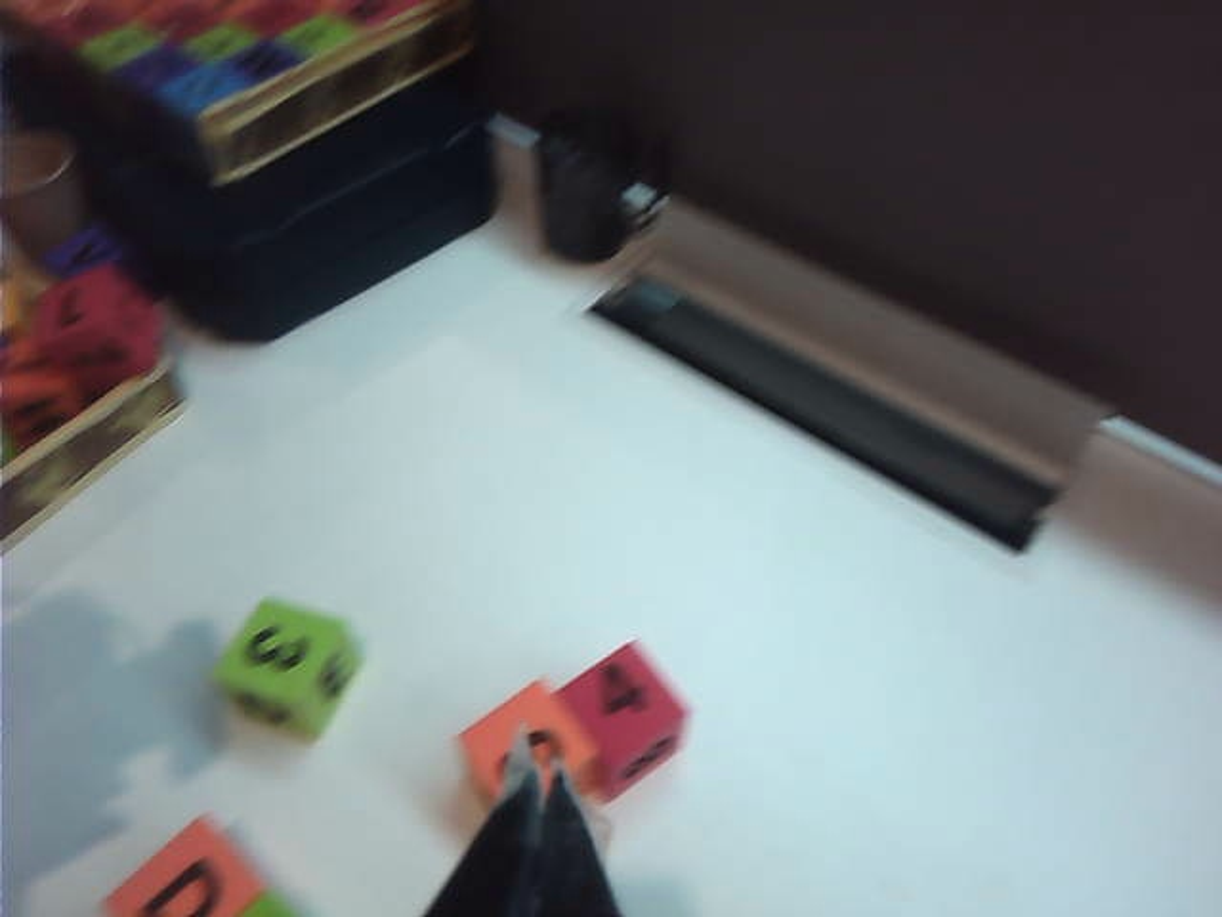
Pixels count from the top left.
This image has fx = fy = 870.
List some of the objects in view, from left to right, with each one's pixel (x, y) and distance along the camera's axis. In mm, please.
- brown cup: [42, 205], 644 mm
- purple cube: [94, 245], 660 mm
- red cube: [98, 325], 547 mm
- green cube: [109, 50], 654 mm
- purple cube: [147, 73], 636 mm
- orange cube: [199, 872], 393 mm
- green cube: [224, 41], 665 mm
- black box: [256, 256], 612 mm
- purple cube: [260, 62], 646 mm
- green cube: [291, 665], 456 mm
- green cube: [317, 35], 672 mm
- orange cube: [552, 730], 438 mm
- black cup: [596, 197], 697 mm
- red cube: [636, 723], 442 mm

